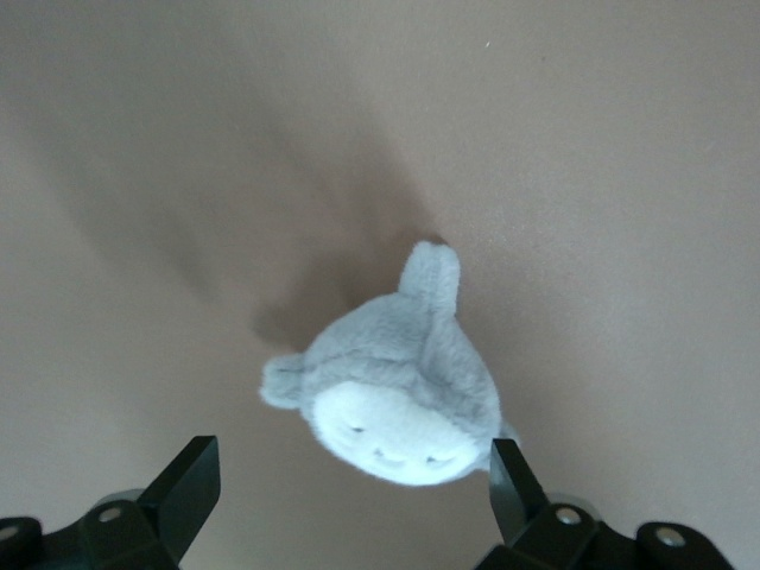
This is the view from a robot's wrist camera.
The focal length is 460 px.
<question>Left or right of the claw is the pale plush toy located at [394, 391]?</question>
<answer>Right.</answer>
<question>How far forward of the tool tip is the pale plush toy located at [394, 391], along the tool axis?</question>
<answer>0.5 cm.</answer>
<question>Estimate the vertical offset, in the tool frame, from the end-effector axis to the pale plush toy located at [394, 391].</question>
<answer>2.5 cm up.</answer>
